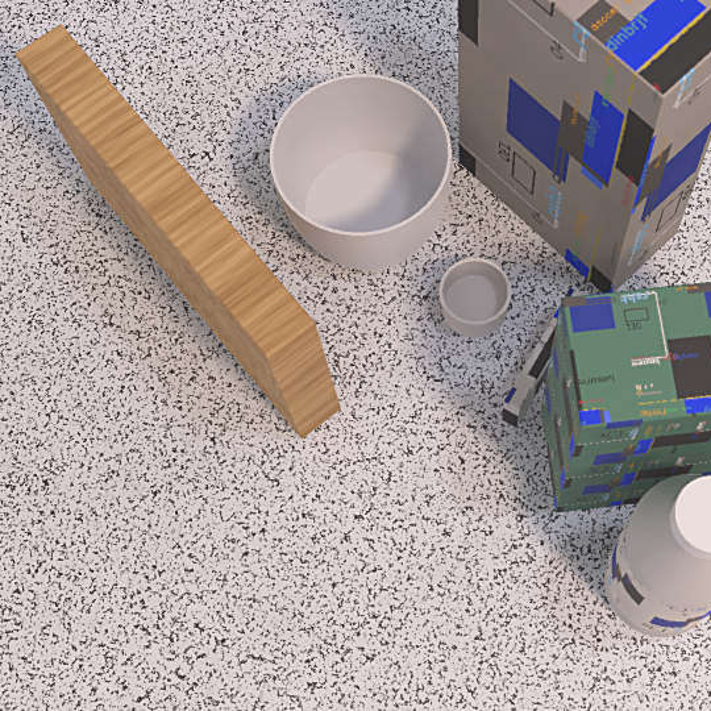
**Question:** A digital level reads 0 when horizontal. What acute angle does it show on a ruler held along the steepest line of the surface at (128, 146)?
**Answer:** ~0°

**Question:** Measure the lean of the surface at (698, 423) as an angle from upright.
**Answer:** ~0°

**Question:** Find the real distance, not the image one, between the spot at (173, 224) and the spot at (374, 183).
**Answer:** ~17 cm

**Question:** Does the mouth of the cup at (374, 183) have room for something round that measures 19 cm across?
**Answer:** no

